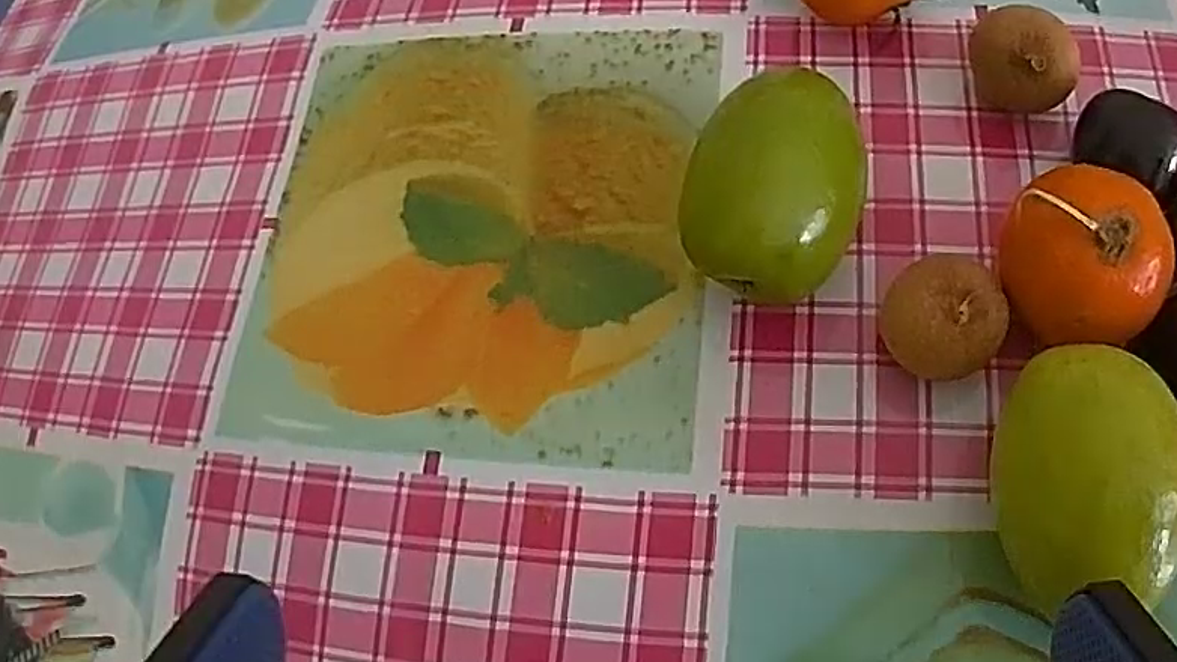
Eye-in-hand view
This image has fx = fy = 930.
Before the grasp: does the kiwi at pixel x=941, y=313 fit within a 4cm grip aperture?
Yes.

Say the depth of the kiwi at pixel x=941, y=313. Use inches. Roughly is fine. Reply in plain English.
Along the camera's viewing axis, the kiwi at pixel x=941, y=313 is 7in out.

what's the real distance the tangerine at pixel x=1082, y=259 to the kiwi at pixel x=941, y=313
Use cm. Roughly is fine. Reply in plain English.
Measured in 3D, the distance from the tangerine at pixel x=1082, y=259 to the kiwi at pixel x=941, y=313 is 3cm.

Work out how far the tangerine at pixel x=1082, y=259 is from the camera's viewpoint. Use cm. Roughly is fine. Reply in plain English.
The distance from the camera to the tangerine at pixel x=1082, y=259 is 16cm.

